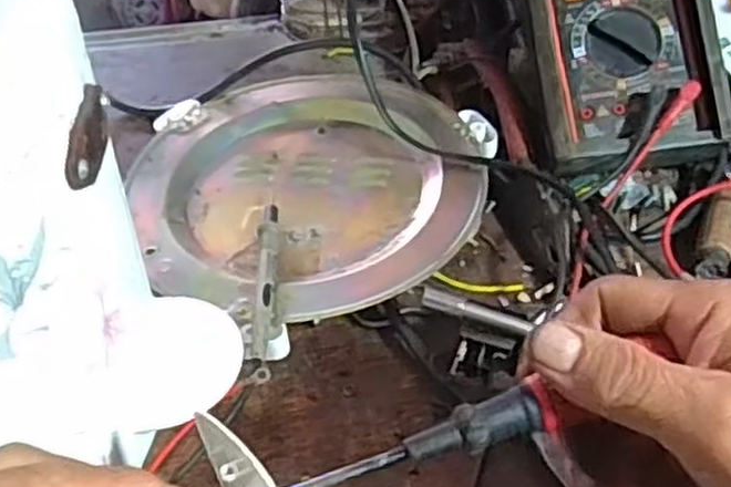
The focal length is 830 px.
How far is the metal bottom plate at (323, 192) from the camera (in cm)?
49.1
